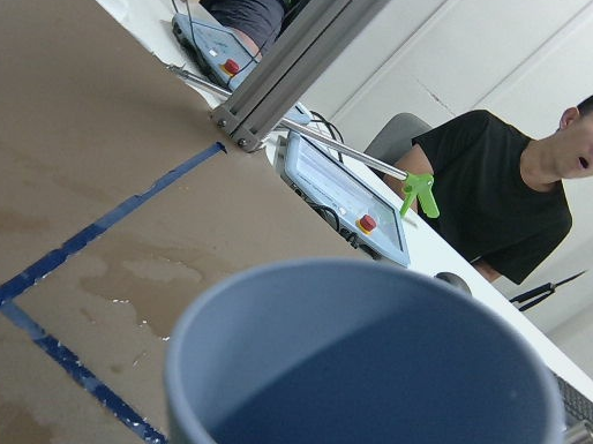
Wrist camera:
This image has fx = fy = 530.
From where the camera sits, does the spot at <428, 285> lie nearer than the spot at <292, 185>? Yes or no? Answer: yes
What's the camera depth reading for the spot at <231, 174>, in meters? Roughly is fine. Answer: 0.57m
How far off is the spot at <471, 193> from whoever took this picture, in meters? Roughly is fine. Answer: 1.44m
